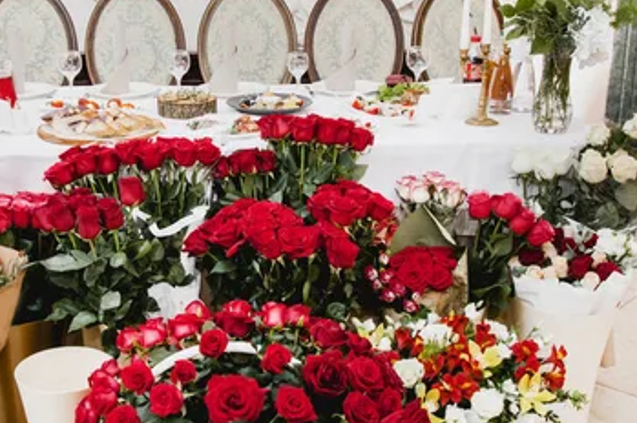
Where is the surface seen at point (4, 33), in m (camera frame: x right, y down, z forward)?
(-1.16, -0.66, 3.57)

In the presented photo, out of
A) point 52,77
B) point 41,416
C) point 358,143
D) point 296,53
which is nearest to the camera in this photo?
point 41,416

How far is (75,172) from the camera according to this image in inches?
82.3

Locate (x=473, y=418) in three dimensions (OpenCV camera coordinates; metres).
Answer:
(0.28, 0.37, 1.72)

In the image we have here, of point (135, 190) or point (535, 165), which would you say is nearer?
point (135, 190)

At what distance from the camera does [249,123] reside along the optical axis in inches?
100

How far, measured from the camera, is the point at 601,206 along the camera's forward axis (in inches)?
96.4

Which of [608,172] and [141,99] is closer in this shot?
[608,172]

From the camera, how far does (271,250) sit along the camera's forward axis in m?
1.88

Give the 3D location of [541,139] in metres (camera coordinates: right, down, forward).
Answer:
(0.57, -0.18, 2.56)

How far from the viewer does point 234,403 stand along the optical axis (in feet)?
4.81

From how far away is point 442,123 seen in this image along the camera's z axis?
2.71 m

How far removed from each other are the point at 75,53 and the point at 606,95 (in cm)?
293

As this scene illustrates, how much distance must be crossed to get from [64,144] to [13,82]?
18.7 inches

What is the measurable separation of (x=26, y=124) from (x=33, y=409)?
950 millimetres

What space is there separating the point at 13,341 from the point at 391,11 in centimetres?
215

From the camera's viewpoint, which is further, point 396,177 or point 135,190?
point 396,177

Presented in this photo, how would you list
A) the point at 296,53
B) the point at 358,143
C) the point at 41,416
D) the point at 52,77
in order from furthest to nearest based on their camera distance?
the point at 52,77 > the point at 296,53 > the point at 358,143 > the point at 41,416

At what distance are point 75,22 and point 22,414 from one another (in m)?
2.60

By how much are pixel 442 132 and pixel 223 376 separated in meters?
1.27

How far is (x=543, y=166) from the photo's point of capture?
7.86 feet

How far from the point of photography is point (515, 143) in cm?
251

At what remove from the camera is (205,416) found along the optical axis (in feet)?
5.23
